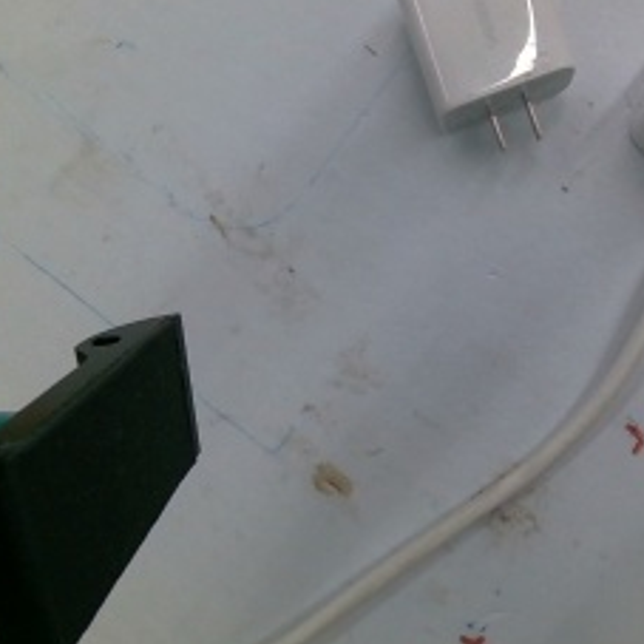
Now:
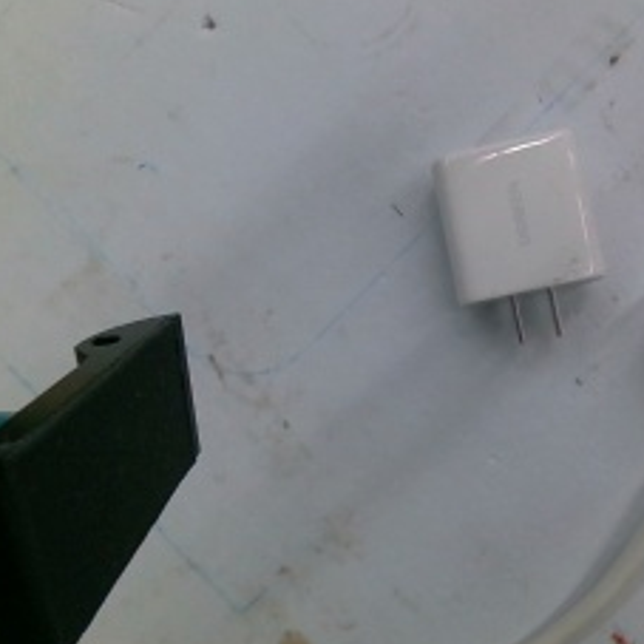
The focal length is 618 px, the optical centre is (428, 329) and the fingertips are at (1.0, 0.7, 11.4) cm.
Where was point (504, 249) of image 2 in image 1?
[473, 53]
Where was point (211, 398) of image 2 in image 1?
[218, 257]
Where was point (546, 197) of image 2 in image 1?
out of view
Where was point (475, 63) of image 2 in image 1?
out of view
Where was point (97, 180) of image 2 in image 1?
[80, 64]
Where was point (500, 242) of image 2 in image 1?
[468, 46]
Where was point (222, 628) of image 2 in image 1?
[258, 470]
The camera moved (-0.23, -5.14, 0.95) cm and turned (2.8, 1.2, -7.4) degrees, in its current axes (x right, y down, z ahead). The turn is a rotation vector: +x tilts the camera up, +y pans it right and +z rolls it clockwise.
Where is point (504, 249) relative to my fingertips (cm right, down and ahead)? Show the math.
Match in image 1: (473, 53)
Lens distortion: small
Corrected for the turn = (473, 53) rotated by (-2.8, -1.2, 7.4) degrees = (492, 96)
Disparity in y = 96 - 249 = -153 px
Pixels from centre = 96 - 329 = -233 px
Depth = (focal length * move down - pixels from centre * move ahead) / disparity = (618 * (-5.14) - (-233) * 0.95) / (-153) = (-3176.52 - (-221.35)) / (-153) = -2955.17 / (-153) = 19.3 cm
Right of the camera = (x - centre x) * depth / focal length = (504 - 428) * 19.3 / 618 = 2.4 cm
Down from the camera = (y - centre y) * depth / focal length = (249 - 329) * 19.3 / 618 = -2.5 cm
Offset = (right, down, depth) - fingertips = (2.4, -2.5, 19.3) - (1.0, 0.7, 11.4) = (1.4, -3.2, 7.9) cm
Between the fingers? no
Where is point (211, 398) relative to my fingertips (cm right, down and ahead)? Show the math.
Match in image 1: (218, 257)
Lens distortion: small
Corrected for the turn = (218, 257) rotated by (-2.8, -1.2, 7.4) degrees = (214, 260)
Disparity in y = 260 - 398 = -138 px
Pixels from centre = 260 - 329 = -69 px
Depth = (focal length * move down - pixels from centre * move ahead) / disparity = (618 * (-5.14) - (-69) * 0.95) / (-138) = (-3176.52 - (-65.55)) / (-138) = -3110.97 / (-138) = 22.5 cm
Right of the camera = (x - centre x) * depth / focal length = (211 - 428) * 22.5 / 618 = -7.9 cm
Down from the camera = (y - centre y) * depth / focal length = (398 - 329) * 22.5 / 618 = 2.5 cm
Offset = (right, down, depth) - fingertips = (-7.9, 2.5, 22.5) - (1.0, 0.7, 11.4) = (-8.9, 1.8, 11.1) cm
Between the fingers? no
